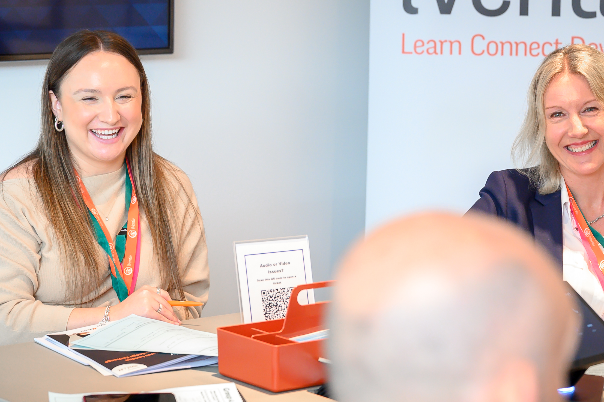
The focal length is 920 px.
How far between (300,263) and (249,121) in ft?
7.55

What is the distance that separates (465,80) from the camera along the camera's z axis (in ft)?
13.9

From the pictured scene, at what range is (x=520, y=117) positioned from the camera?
421cm

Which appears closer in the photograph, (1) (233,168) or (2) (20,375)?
(2) (20,375)

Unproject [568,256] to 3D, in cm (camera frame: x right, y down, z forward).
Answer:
(81, 17, 279)

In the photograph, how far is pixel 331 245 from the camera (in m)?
4.95

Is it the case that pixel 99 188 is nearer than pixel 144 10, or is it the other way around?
pixel 99 188

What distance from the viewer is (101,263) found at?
8.83 feet

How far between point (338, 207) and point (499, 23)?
52.9 inches

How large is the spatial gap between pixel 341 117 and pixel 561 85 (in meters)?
2.07

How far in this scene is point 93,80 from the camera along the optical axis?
9.34 feet

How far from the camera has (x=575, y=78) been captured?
2922 millimetres

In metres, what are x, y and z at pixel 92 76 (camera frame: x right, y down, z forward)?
(-0.65, -0.38, 2.85)

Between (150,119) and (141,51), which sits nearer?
(150,119)

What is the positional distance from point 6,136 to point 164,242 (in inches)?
51.0

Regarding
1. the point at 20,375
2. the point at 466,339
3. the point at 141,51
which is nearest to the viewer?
the point at 466,339

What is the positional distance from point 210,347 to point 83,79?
1.07m

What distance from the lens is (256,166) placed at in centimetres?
467

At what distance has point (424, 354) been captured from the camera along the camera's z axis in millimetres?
705

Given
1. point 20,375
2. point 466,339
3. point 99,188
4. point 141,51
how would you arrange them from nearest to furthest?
1. point 466,339
2. point 20,375
3. point 99,188
4. point 141,51

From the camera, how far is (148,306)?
2.48 meters

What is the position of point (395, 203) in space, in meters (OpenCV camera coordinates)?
(0.44, 0.01, 4.31)

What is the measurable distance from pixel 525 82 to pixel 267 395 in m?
2.67
